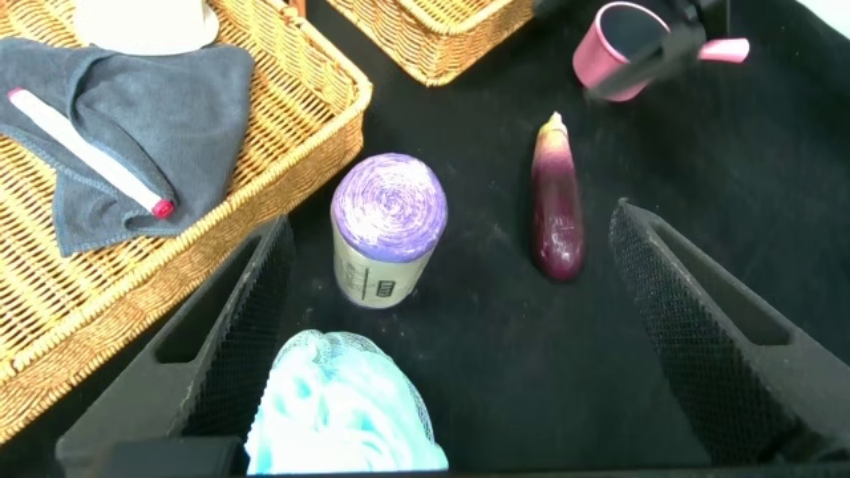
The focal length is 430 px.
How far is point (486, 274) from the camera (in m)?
0.346
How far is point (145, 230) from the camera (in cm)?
29.5
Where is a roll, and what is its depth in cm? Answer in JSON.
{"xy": [388, 205], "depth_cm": 23.0}
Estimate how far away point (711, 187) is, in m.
0.434
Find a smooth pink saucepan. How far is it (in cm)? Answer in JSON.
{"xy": [598, 59], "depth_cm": 41.5}
